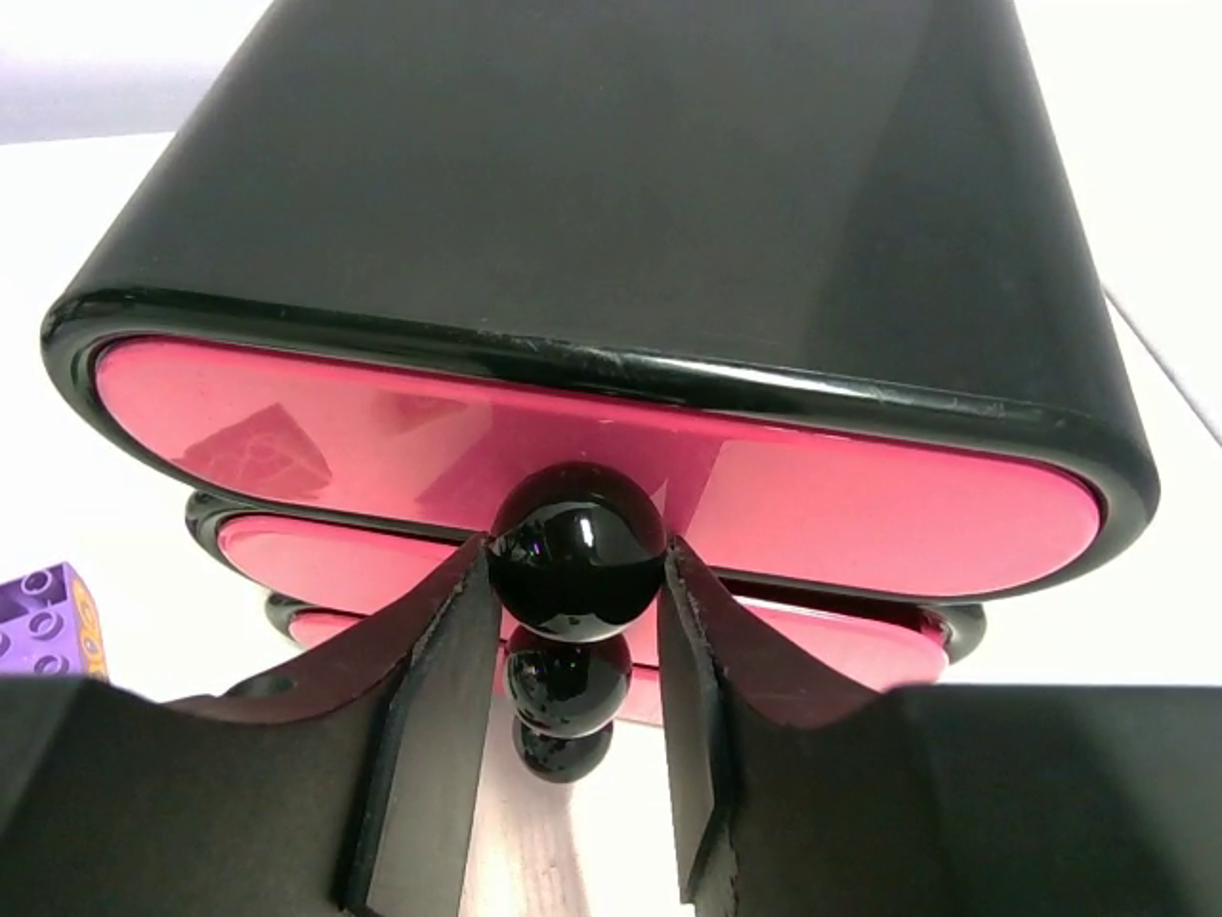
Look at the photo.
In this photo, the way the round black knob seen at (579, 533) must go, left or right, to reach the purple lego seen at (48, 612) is left.
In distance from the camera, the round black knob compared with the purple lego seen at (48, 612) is closer.
